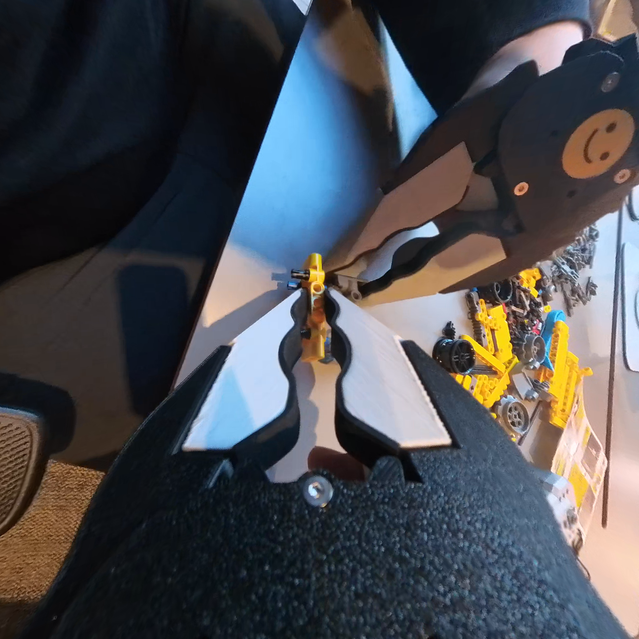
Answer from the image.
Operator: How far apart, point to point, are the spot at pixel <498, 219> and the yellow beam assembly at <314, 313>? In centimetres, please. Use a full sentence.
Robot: The direct distance between the spot at pixel <498, 219> and the yellow beam assembly at <314, 313> works out to 11.1 centimeters.
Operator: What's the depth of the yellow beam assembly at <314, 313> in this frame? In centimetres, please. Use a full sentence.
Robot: Relative to the camera, the yellow beam assembly at <314, 313> sits at a depth of 14.2 centimeters.
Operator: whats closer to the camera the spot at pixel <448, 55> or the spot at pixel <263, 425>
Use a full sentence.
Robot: Of the spot at pixel <448, 55> and the spot at pixel <263, 425>, the camera is closer to the spot at pixel <263, 425>.
